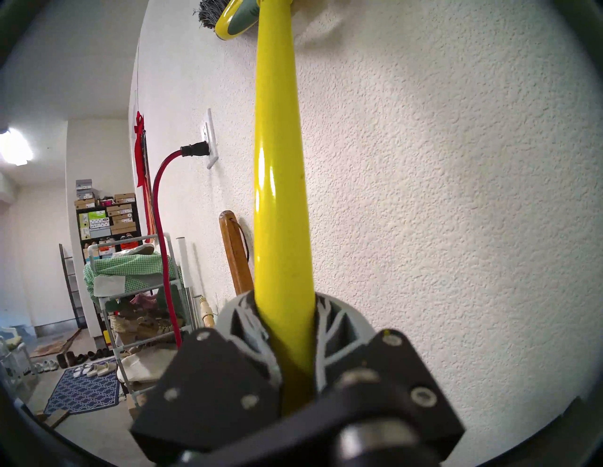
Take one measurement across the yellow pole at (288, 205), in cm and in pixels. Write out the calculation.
Real size ~ 2.5 cm
Edge pixels: (254, 208), (307, 204)
Size in pixels = sqrt((307 - 254)**2 + (208 - 204)**2) = 53 px
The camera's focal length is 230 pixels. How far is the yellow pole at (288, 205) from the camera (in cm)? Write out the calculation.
Distance = focal length * real size / size in pixels = 230 * 2.5 / 53 = 10.8 cm
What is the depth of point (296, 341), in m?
0.086
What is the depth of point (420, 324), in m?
0.186
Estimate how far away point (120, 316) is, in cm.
70.4
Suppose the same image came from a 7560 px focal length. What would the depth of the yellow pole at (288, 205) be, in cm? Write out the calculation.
Distance = focal length * real size / size in pixels = 7560 * 2.5 / 53 = 356.6 cm
